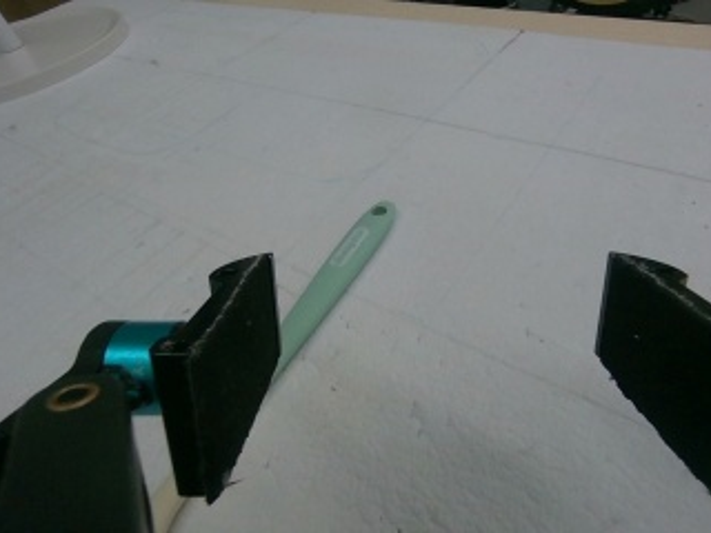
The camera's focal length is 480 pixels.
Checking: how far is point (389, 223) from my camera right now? 0.217m
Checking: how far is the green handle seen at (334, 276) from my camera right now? 0.200m
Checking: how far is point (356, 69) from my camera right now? 0.339m
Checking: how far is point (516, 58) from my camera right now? 0.306m
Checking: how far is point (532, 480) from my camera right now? 0.131m
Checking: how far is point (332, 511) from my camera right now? 0.137m
